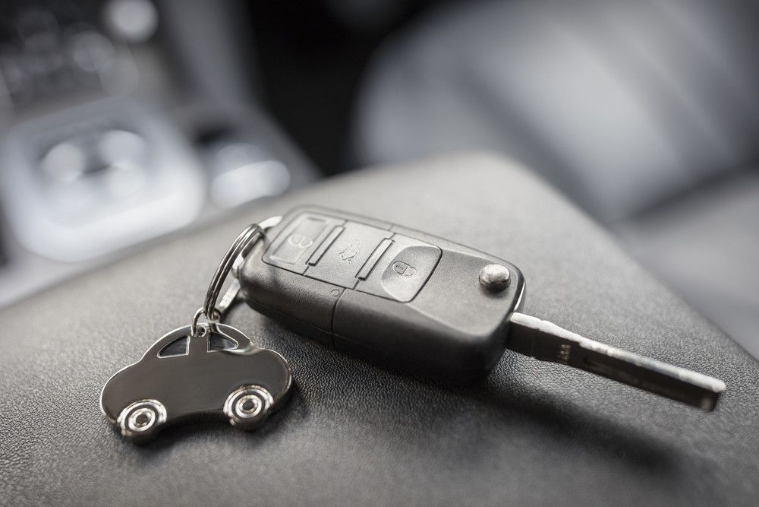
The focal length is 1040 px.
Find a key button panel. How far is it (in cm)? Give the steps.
Location: (348, 255)
Edge pixels: (316, 279), (378, 227)
Span in the image = sqrt((378 - 316)^2 + (279 - 227)^2) = 81 px
Real span: about 2.1 cm
Depth = focal length * real span / span in the image = 1040 * 2.1 / 81 = 27.0 cm
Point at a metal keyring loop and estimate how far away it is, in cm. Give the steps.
Location: (223, 273)
Edge pixels: (192, 334), (253, 223)
Span in the image = sqrt((253 - 192)^2 + (334 - 223)^2) = 127 px
Real span: about 3.4 cm
Depth = focal length * real span / span in the image = 1040 * 3.4 / 127 = 27.8 cm
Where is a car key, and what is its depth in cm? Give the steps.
Location: (425, 306)
Edge pixels: (250, 253), (721, 390)
Span in the image = sqrt((721 - 250)^2 + (390 - 253)^2) = 491 px
Real span: about 12.2 cm
Depth = focal length * real span / span in the image = 1040 * 12.2 / 491 = 25.8 cm
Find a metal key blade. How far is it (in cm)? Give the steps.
Location: (610, 362)
Edge pixels: (510, 329), (718, 397)
Span in the image = sqrt((718 - 510)^2 + (397 - 329)^2) = 219 px
Real span: about 5.2 cm
Depth = focal length * real span / span in the image = 1040 * 5.2 / 219 = 24.7 cm
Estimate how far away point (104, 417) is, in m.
0.262
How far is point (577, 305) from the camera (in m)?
0.280
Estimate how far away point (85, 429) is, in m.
0.260
